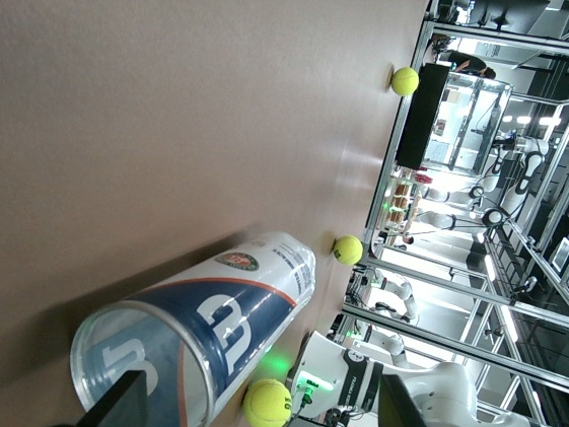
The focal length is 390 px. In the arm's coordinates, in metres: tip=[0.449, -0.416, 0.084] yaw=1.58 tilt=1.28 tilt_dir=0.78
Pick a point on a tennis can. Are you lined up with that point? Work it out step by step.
Tennis can: at (199, 345)
Spot straight below the gripper: (95, 327)
Offset right in the image ≈ 0.011 m
Offset up in the image ≈ -0.001 m
Image right, in the arm's axes = (cos(yaw), sin(yaw)) = (cos(1.58), sin(1.58)) = (-0.009, 1.000)
Image up, in the arm's axes = (-sin(yaw), cos(yaw)) = (-1.000, -0.009)
Move = offset right × image right + offset up × image up = 0.011 × (-0.009, 1.000) + (-0.001) × (-1.000, -0.009) = (0.001, 0.011) m
New position = tip + move = (0.449, -0.416) + (0.001, 0.011) = (0.450, -0.405) m
Distance to move = √(0.001² + 0.011²) = 0.011 m
Lined up (within 0.02 m)? 0.011 < 0.02, so yes
